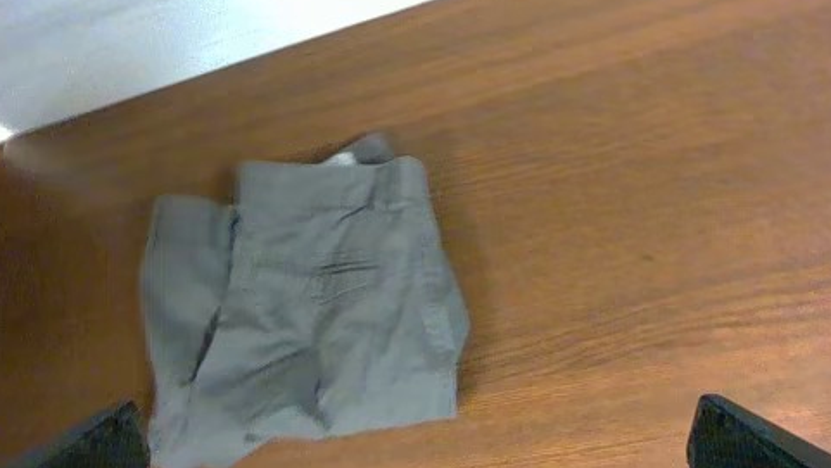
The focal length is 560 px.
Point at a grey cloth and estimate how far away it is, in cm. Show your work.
Pixel: (304, 309)
Endpoints: (147, 335), (447, 267)
Size in pixels = sqrt((447 - 147)**2 + (335 - 267)**2) = 308 px
Real size ~ 26.4 cm
Depth = focal length * real size / size in pixels = 560 * 26.4 / 308 = 48.0 cm
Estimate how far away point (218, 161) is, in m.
0.625
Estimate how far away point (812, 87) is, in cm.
48.4
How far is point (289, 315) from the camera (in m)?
0.490
